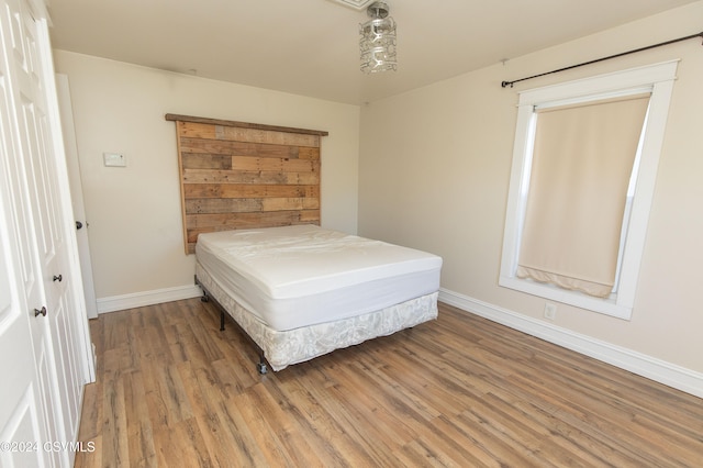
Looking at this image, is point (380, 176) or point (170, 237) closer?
point (170, 237)

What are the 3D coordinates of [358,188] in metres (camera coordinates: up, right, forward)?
(0.65, 0.10, 4.70)

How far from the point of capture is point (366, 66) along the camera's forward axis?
2223mm

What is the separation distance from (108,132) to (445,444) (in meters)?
3.63

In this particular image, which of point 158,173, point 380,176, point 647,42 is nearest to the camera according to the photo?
point 647,42

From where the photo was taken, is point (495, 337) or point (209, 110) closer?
point (495, 337)

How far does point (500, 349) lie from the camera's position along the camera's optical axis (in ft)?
8.52

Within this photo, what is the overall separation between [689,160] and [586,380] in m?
1.53

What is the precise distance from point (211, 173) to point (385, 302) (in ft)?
7.79

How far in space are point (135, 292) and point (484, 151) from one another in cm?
370

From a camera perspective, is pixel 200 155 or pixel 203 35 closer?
pixel 203 35

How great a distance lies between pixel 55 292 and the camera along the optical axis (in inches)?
59.1

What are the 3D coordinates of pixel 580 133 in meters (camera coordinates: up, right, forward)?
(0.76, 1.72, 2.47)

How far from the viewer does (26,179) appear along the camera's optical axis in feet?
3.93

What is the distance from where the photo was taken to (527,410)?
1909mm

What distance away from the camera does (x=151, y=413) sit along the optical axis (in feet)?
5.95

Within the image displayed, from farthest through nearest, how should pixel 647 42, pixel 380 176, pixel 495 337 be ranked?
pixel 380 176 → pixel 495 337 → pixel 647 42

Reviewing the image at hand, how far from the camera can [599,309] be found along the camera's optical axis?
2443mm

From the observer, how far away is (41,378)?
108 centimetres

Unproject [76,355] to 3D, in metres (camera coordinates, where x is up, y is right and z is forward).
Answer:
(-0.70, -1.58, 1.89)

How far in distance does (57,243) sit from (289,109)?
2.87 metres

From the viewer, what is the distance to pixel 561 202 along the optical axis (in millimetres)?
2611

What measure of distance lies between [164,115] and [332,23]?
6.60ft
